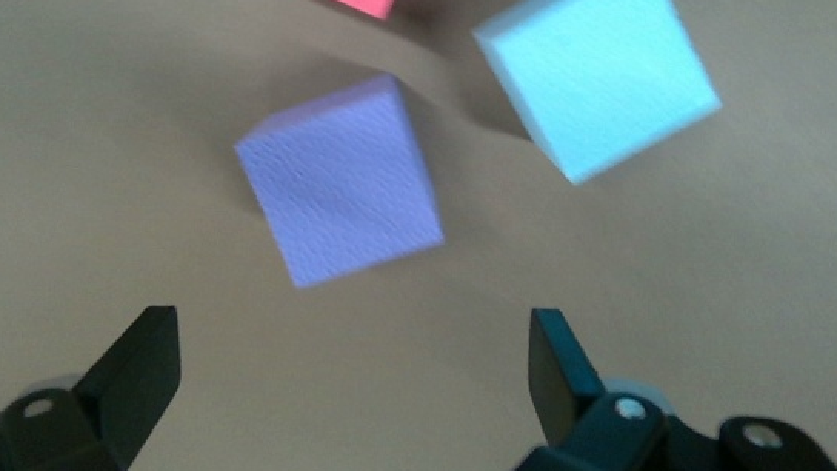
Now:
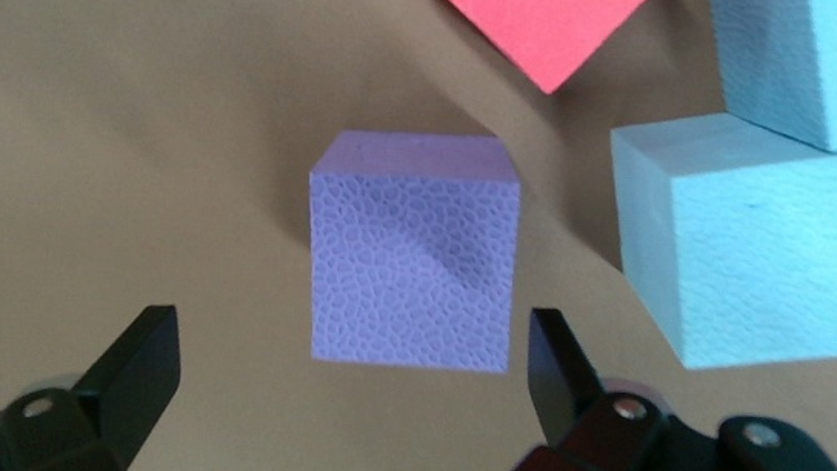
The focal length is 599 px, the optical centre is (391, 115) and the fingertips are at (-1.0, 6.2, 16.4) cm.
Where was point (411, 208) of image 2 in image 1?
[320, 143]
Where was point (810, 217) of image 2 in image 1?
[608, 33]
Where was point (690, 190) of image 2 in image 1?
[515, 49]
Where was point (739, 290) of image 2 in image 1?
[581, 107]
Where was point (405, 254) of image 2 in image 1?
[331, 180]
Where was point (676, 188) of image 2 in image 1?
[506, 52]
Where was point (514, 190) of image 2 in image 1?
[389, 99]
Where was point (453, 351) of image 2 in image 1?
[395, 239]
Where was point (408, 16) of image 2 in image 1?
[282, 7]
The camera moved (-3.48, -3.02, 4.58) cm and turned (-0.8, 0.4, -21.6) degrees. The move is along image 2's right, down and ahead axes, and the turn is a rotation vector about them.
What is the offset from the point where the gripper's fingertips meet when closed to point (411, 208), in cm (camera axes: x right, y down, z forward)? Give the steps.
In image 1: (320, 143)
Lens distortion: small
Without the rotation = (320, 143) rotated by (0.8, -0.4, 21.6) degrees = (312, 106)
Disparity in y = 106 − 208 = -102 px
Pixels from centre = 106 − 115 = -9 px
Depth = (focal length × move down − pixels from centre × move ahead) / disparity = (599 × (-3.02) − (-9) × 4.58) / (-102) = (-1808.98 − (-41.22)) / (-102) = -1767.76 / (-102) = 17.3 cm
Right of the camera = (x − centre x) × depth / focal length = (411 − 391) × 17.3 / 599 = 0.6 cm
Down from the camera = (y − centre y) × depth / focal length = (208 − 115) × 17.3 / 599 = 2.7 cm
From the fingertips = (right, down, depth) − fingertips = (0.6, 2.7, 17.3) − (-1.0, 6.2, 16.4) = (1.6, -3.5, 0.9) cm
Would closing now pinch that exact spot? no
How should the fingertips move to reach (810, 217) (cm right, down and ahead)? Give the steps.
In image 1: (608, 33)
Lens distortion: small
Without the rotation = (608, 33) rotated by (0.8, -0.4, 21.6) degrees = (620, 110)
Disparity in x = 620 − 810 = -190 px
Pixels from centre = 620 − 391 = 229 px
Depth = (focal length × move right − pixels from centre × move ahead) / disparity = (599 × (-3.48) − 229 × 4.58) / (-190) = (-2084.52 − 1048.82) / (-190) = -3133.34 / (-190) = 16.5 cm
Right of the camera ≈ 11.7 cm
Down from the camera ≈ 2.8 cm
From the fingertips = (right, down, depth) − fingertips = (11.7, 2.8, 16.5) − (-1.0, 6.2, 16.4) = (12.7, -3.4, 0.1) cm
Would closing now pinch that exact spot? no
